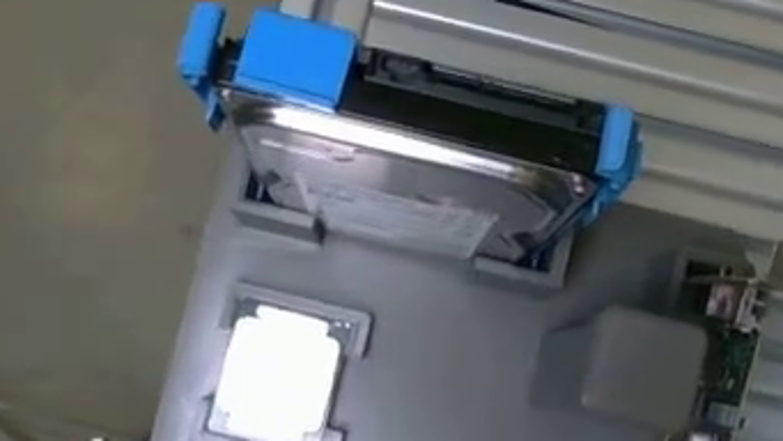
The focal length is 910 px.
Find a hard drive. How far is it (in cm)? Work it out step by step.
Pixel: (416, 155)
Endpoints: (196, 91), (605, 205)
Size in the image = √((605 − 196)² + (205 − 91)²) = 425 px
True size ≈ 11.2 cm
Distance = focal length × true size ÷ size in the image = 910 × 11.2 ÷ 425 = 24.0 cm
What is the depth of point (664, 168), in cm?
37.9
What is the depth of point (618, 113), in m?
0.21
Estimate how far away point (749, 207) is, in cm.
37.8
